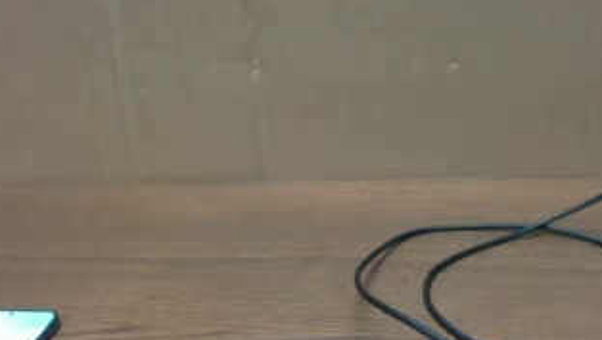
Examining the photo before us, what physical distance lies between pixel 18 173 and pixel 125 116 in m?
0.16

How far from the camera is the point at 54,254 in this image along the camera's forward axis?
0.55 meters

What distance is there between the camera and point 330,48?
59.9 centimetres

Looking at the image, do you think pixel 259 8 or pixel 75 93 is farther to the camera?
pixel 75 93

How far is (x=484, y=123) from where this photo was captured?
23.39 inches

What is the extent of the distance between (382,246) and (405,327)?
101 millimetres

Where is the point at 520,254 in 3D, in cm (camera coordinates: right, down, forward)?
(17.0, 6.5, 47.4)

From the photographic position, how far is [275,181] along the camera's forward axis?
654 millimetres

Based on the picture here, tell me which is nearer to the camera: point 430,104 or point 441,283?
point 441,283

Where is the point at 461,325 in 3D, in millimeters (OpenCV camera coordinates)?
(105, 102, 401)

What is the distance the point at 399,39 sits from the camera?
582mm

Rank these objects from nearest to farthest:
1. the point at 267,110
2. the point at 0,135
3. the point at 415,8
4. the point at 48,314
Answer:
the point at 48,314
the point at 415,8
the point at 267,110
the point at 0,135

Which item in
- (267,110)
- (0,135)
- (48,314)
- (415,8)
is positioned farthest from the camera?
(0,135)

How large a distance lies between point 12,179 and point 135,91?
0.645ft

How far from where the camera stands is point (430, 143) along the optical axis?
2.006 feet

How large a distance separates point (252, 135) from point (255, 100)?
0.121 feet

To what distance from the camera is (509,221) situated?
20.63 inches

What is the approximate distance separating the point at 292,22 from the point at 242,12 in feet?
0.16

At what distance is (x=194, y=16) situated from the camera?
24.14 inches

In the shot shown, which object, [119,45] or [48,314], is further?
[119,45]

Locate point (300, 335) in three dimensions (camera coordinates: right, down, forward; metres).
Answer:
(0.000, 0.110, 0.410)

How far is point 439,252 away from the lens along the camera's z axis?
48.8cm

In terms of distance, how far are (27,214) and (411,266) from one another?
39.6 centimetres
